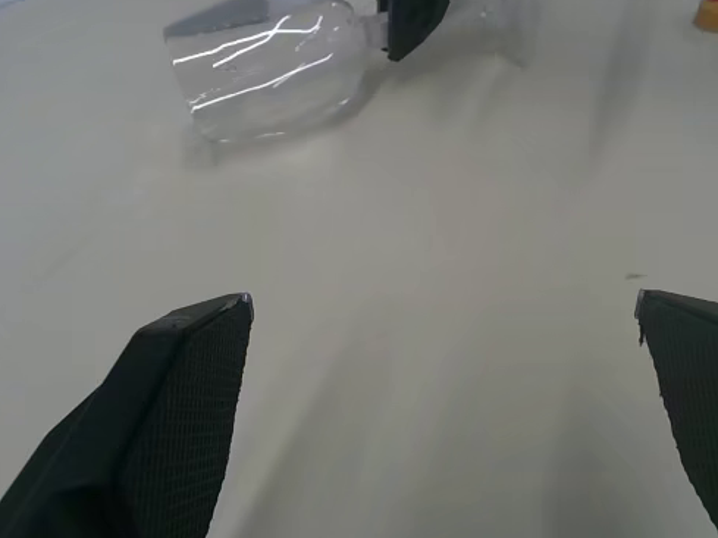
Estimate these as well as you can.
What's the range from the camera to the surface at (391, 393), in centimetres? 17.9 cm
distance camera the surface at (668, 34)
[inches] 12.5 in
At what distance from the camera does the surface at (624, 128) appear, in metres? 0.264 m
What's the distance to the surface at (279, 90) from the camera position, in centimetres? 28.7 cm
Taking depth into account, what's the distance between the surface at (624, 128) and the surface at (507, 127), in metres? 0.055 m
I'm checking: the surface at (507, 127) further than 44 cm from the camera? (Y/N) N
